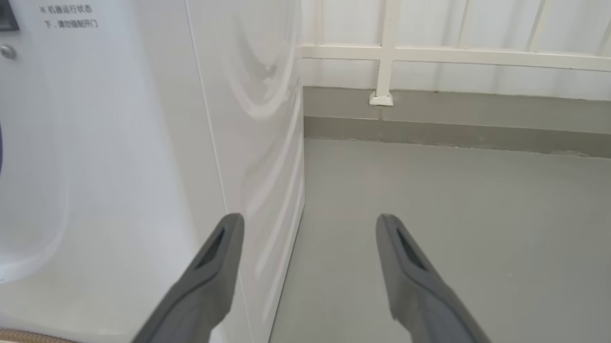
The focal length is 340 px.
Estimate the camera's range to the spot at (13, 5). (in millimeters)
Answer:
178
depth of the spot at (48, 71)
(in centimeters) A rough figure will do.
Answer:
17
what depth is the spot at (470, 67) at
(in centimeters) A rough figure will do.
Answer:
117
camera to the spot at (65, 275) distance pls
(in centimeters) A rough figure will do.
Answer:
28
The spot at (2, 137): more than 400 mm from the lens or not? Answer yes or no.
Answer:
no
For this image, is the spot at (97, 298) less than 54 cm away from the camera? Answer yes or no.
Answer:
yes
